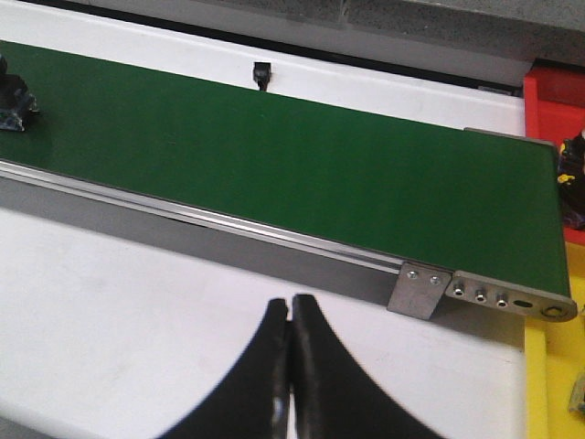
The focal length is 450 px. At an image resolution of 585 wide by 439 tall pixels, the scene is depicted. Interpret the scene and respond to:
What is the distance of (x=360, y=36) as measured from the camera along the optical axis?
21.50 inches

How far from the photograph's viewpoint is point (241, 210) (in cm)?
33.5

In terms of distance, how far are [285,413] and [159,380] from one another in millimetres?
291

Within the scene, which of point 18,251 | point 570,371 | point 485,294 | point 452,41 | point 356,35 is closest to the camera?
point 485,294

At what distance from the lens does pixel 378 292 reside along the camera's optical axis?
1.214 feet

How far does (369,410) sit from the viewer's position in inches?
2.61

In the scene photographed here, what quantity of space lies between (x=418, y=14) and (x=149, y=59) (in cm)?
32.9

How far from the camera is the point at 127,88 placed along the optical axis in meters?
0.427

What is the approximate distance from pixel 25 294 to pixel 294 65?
1.290ft

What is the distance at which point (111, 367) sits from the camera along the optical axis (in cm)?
33.2

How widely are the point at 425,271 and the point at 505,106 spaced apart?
313 millimetres

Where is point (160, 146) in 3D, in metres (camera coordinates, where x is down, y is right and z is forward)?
(-0.052, -0.108, 0.378)

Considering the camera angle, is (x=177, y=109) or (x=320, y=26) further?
(x=320, y=26)

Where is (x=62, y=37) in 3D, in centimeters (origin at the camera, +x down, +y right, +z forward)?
(-22.9, -30.3, 60.6)

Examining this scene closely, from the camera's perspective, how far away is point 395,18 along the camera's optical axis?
0.508m

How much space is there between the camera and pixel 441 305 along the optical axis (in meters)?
0.365

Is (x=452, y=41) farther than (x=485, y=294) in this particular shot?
Yes

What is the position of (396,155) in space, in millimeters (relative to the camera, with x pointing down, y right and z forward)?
(-44, 89, 376)

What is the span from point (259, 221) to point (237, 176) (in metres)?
0.049

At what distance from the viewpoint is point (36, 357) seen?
336 millimetres

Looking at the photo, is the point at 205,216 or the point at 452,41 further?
the point at 452,41

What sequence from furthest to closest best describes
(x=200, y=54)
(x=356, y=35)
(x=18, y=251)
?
(x=200, y=54) > (x=356, y=35) > (x=18, y=251)
